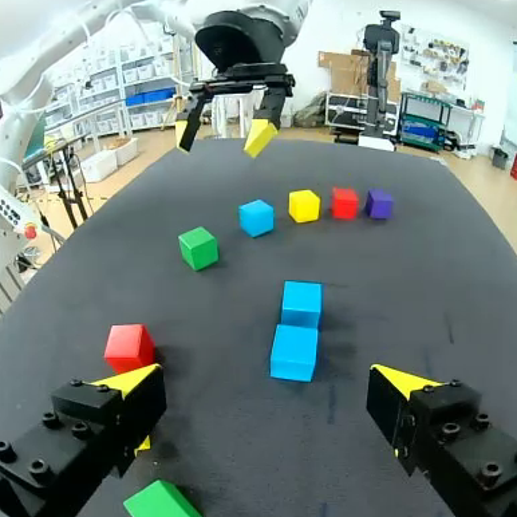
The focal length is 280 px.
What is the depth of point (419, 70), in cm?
306.1
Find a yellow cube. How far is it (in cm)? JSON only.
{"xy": [304, 205], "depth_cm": 35.0}
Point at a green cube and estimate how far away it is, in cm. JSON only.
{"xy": [197, 243], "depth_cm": 27.8}
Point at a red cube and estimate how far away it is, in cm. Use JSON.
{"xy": [129, 352], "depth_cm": 17.8}
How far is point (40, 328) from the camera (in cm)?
21.8
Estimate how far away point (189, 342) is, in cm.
22.3
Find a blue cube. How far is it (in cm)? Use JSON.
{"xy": [296, 343], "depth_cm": 19.1}
